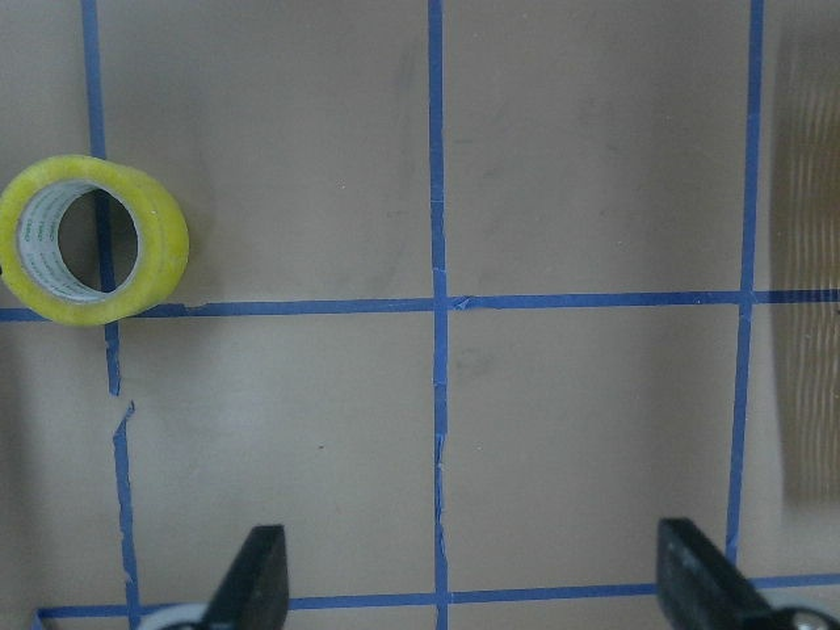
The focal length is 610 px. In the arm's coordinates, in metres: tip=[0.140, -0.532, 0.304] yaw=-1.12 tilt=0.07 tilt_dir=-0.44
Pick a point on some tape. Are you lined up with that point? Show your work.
Tape: at (166, 248)
Going straight down, the gripper lands at: (421, 368)
Gap right in the image ≈ -0.169 m
Gap up in the image ≈ 0.092 m
Image right, in the arm's axes = (cos(yaw), sin(yaw)) = (cos(-1.12), sin(-1.12)) = (0.436, -0.900)
Image up, in the arm's axes = (-sin(yaw), cos(yaw)) = (0.900, 0.436)
Move = gap right · image right + gap up · image up = -0.169 · (0.436, -0.900) + 0.092 · (0.900, 0.436) = (0.009, 0.192) m
Target = tip + move = (0.140, -0.532) + (0.009, 0.192) = (0.149, -0.340) m
Distance to move = √(0.009² + 0.192²) = 0.192 m
Lined up (within 0.02 m)? 0.192 ≥ 0.02, so no
